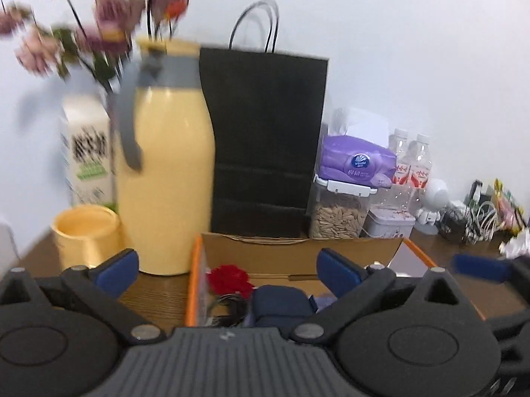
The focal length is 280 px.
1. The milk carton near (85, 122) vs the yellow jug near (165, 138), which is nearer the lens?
yellow jug
